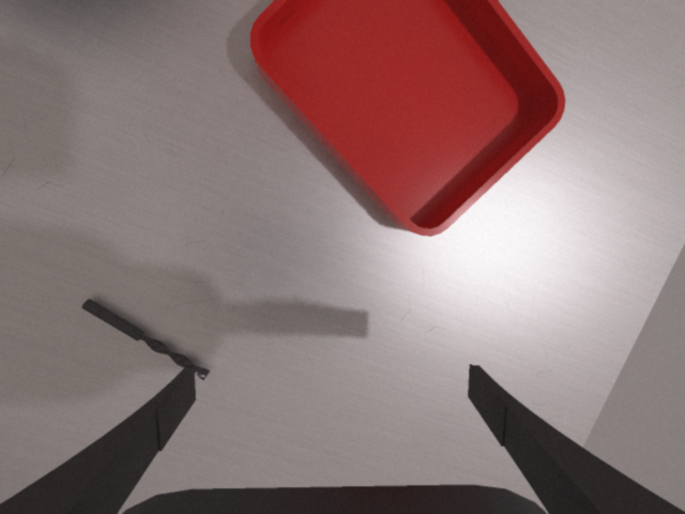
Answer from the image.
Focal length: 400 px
From where the picture was taken, pixel x=91, y=377 is about 174 millimetres away.
The tray at x=411, y=95 lies at roughly 167 millimetres from the camera.
The photo places pixel x=174, y=245 at a depth of 169 millimetres.
From the lens, pixel x=456, y=115 is about 170 millimetres away.
Pixel x=650, y=228 is at a depth of 190 millimetres.
Measured from the camera, pixel x=27, y=108 is 156 millimetres away.
